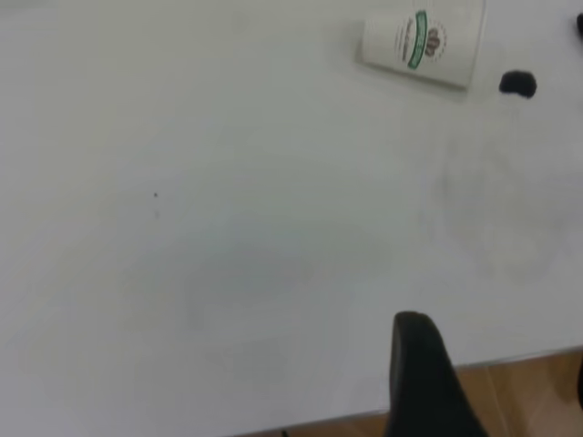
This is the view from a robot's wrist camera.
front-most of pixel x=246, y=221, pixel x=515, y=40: pixel x=246, y=221
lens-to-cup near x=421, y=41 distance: 0.570 meters
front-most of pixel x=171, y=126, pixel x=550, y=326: pixel x=550, y=326
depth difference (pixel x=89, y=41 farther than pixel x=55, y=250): 0.116 meters
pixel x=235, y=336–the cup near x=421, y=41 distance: 0.346 meters
